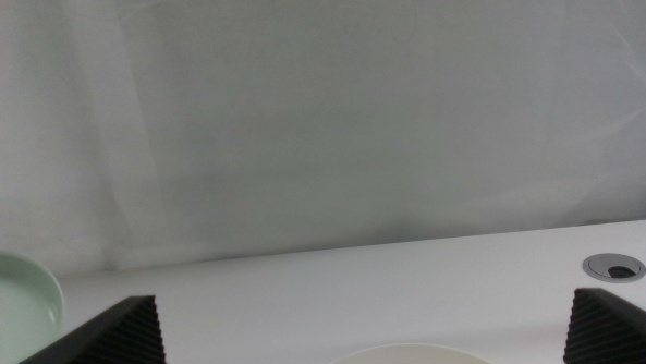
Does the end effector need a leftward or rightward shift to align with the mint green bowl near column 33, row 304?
Hmm, left.

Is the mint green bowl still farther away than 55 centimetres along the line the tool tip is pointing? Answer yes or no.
No

